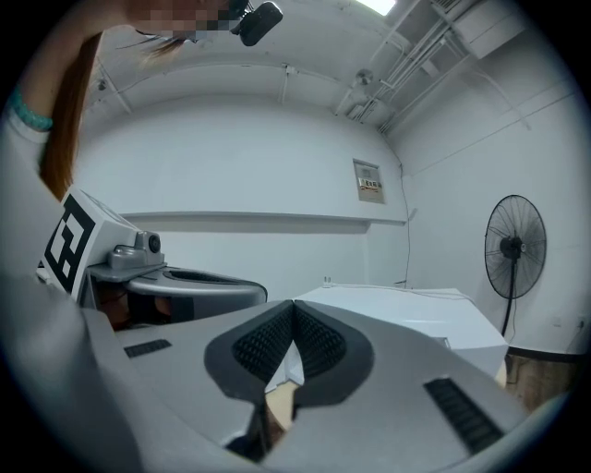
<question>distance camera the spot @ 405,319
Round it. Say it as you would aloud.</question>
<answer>nineteen centimetres</answer>
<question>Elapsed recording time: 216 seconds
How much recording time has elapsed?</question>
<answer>216 seconds</answer>
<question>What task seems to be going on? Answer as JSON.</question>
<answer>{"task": "unclear", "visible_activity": "grippers held up in a room, with a person close by"}</answer>
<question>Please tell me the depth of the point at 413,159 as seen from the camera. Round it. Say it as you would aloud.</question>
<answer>one hundred forty-five centimetres</answer>
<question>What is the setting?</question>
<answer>It is an indoor room with white walls and exposed pipes on the ceiling.</answer>
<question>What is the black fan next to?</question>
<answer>The black fan is next to the white wall on the right.</answer>
